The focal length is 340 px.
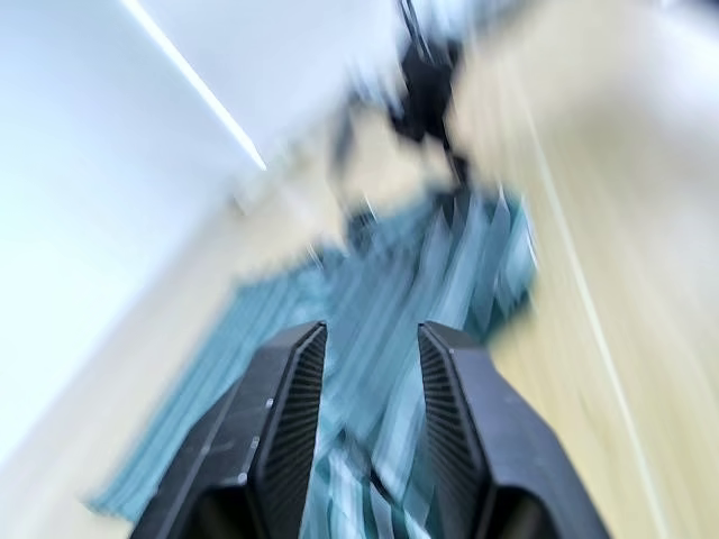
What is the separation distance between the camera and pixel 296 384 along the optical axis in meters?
0.07

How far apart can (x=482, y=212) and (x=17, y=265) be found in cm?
78.8

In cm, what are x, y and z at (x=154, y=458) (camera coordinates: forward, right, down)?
(31.6, -19.6, 15.4)

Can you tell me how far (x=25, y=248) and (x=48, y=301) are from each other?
10.4 cm

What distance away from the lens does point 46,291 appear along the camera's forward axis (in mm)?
636

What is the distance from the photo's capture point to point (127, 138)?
811 mm

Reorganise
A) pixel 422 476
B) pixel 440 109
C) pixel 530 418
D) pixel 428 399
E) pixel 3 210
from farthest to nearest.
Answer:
pixel 3 210 → pixel 440 109 → pixel 422 476 → pixel 428 399 → pixel 530 418

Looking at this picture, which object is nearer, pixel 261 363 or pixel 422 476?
pixel 261 363

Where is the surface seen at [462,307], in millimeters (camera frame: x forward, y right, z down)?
(242, 69, 10)

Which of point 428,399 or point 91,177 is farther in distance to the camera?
point 91,177

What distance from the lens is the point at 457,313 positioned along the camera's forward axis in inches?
9.45

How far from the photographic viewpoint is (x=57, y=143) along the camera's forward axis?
0.69 metres

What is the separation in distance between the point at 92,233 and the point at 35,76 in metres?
0.33

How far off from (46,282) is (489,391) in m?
0.85

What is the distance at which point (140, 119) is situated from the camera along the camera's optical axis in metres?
0.84

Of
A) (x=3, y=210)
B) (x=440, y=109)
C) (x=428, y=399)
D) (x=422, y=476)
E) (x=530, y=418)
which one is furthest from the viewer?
(x=3, y=210)

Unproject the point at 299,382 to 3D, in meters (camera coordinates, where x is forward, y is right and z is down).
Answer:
(0.070, -0.013, 0.018)

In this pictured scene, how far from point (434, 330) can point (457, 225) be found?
24.0cm

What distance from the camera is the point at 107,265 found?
0.73m

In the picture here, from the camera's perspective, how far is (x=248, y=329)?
1.305 feet

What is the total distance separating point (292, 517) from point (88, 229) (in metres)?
0.88

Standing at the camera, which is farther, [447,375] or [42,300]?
[42,300]

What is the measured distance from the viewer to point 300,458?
0.222ft
